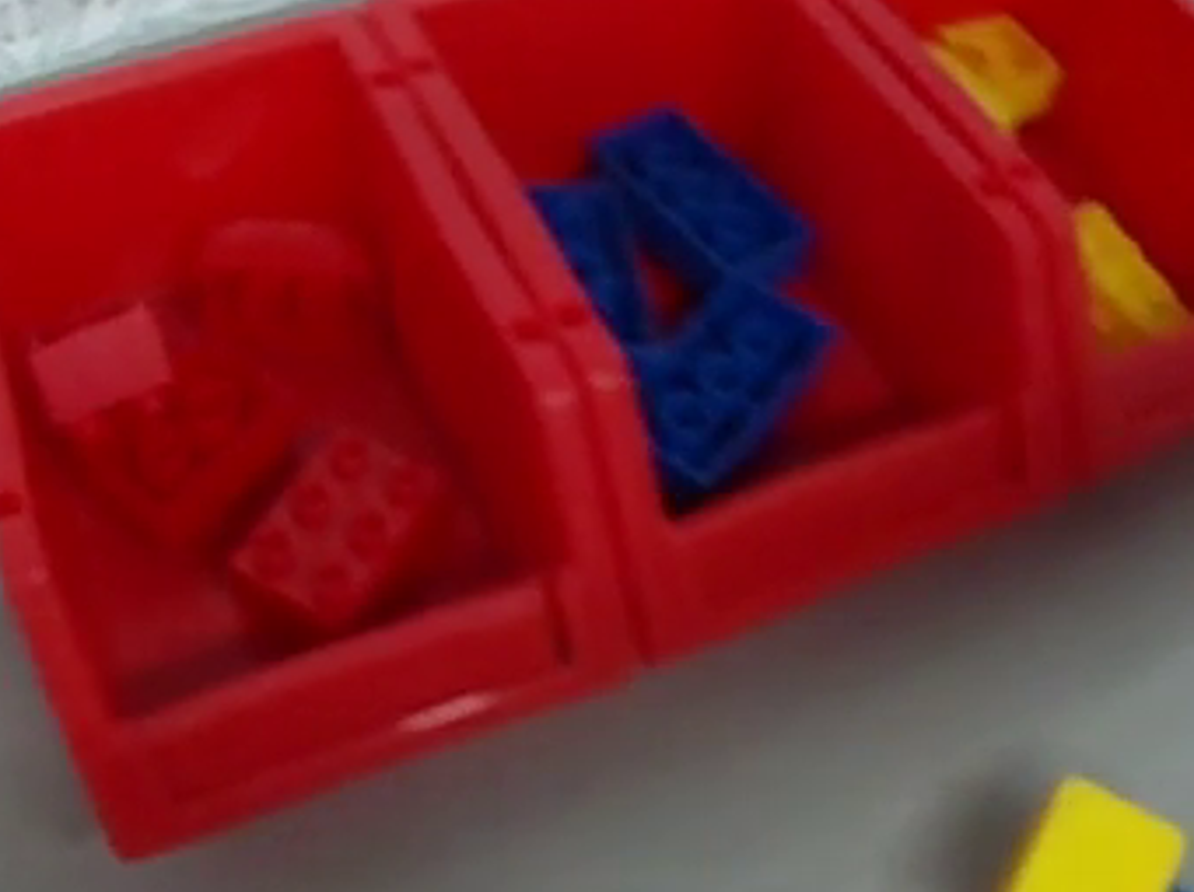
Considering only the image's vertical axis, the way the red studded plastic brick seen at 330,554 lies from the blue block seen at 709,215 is down.
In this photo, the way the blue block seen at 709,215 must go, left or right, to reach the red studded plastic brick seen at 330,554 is left.
